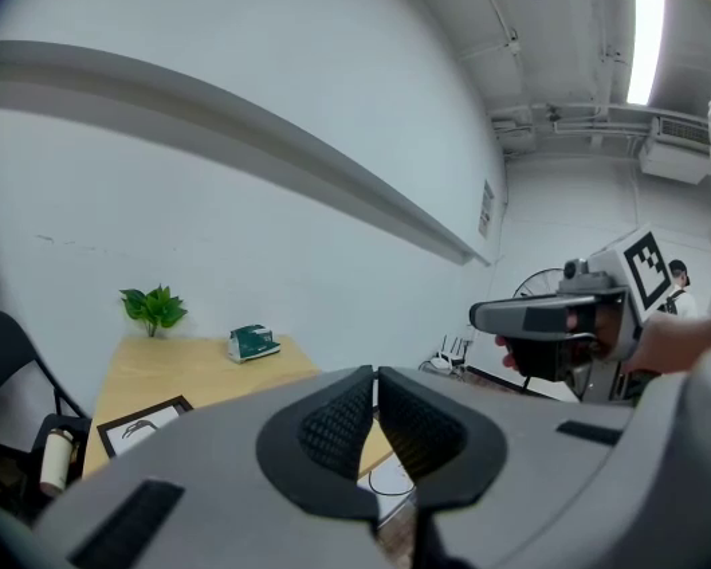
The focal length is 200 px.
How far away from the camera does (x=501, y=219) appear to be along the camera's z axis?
2314 millimetres

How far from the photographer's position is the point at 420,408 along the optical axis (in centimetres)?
7.0

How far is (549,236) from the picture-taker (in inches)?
74.38

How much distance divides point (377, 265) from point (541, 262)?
2.38 meters

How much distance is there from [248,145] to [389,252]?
88.7 cm

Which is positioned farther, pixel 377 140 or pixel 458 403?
pixel 377 140

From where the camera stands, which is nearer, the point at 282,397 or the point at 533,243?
the point at 282,397

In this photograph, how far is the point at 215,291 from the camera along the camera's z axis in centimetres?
65.0

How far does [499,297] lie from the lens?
91.12 inches

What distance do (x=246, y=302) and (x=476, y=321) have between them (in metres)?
0.77

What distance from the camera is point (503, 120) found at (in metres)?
1.57

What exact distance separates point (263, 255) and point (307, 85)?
24.76 inches

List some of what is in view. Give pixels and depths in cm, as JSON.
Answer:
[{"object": "green box", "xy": [255, 344], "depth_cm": 63.6}]

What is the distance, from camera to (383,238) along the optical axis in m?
1.12

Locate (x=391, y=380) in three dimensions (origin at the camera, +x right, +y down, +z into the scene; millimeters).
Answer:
(16, 47, 93)

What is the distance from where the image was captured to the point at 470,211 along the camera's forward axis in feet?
5.01

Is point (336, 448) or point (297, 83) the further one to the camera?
point (297, 83)

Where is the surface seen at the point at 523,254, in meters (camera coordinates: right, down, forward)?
(2.211, -0.364, 2.130)
